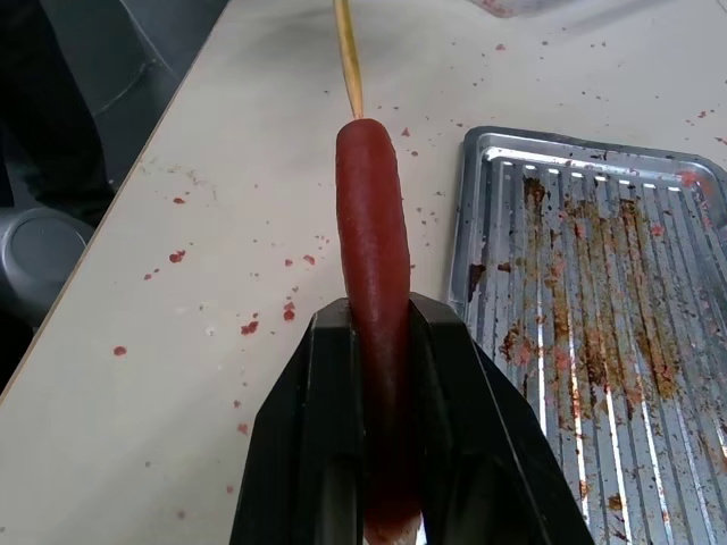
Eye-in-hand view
What's farther from the viewpoint: the surface at <207, 51> or the surface at <331, 349>? The surface at <207, 51> is farther.
How far is the surface at <458, 120> from where the picture was taken? Looks like 27.1 cm.
The surface at <153, 353> is how far from the camera? That's 17.8 cm.
Is the surface at <439, 270> or is the surface at <39, 437> the farther one from the camera? Probably the surface at <439, 270>.
If I'm looking through this camera, how far away is the surface at <209, 134>? Depth: 26.0 cm.
